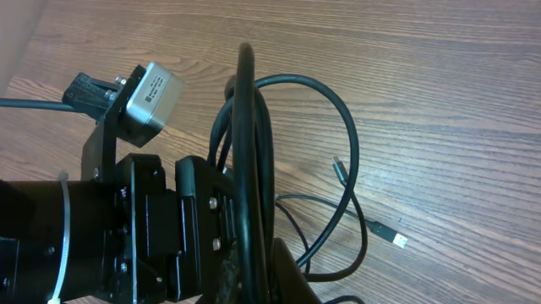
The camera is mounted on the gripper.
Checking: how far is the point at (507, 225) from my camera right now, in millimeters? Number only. 287
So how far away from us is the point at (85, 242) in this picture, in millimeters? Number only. 117
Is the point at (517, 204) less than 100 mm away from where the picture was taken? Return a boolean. False
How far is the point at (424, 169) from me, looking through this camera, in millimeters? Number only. 324
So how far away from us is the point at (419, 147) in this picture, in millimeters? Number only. 331
